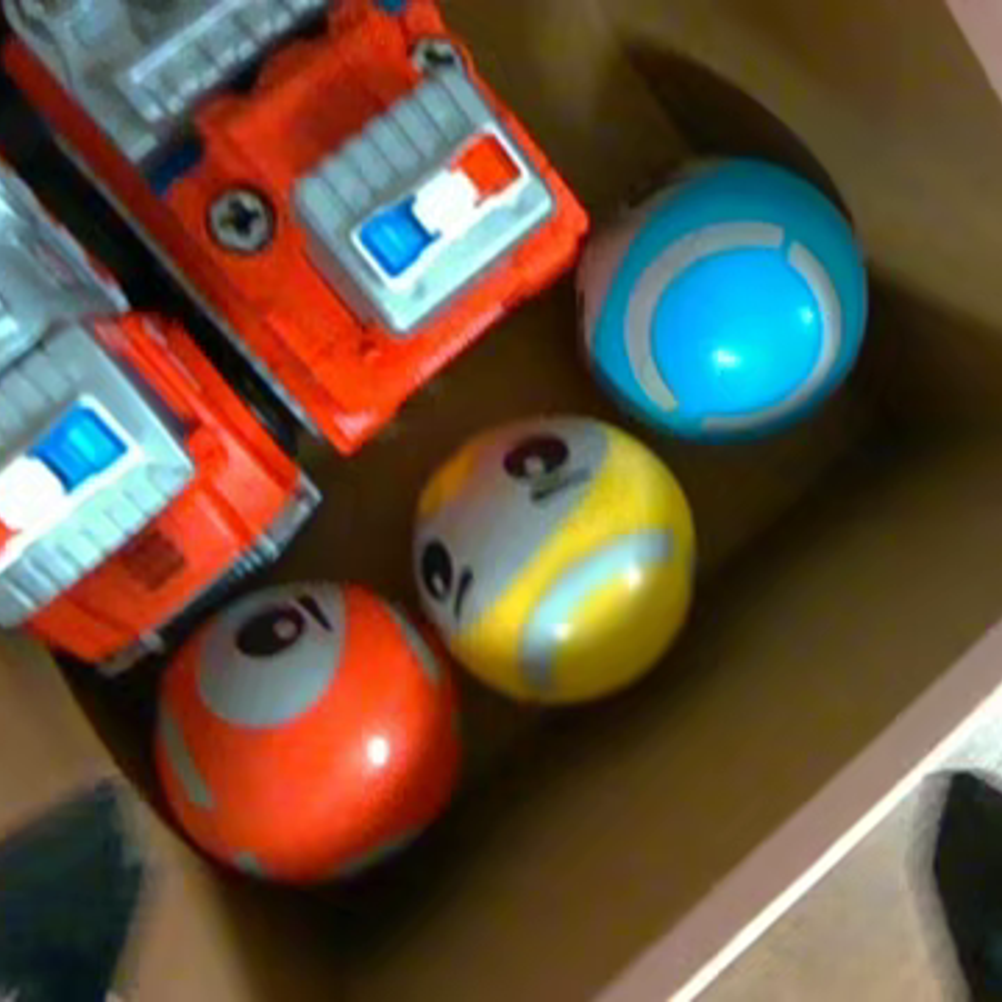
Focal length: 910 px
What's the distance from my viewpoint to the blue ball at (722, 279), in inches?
6.5in
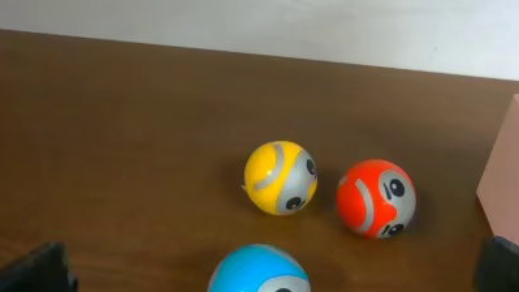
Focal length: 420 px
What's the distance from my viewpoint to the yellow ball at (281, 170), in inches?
12.6in
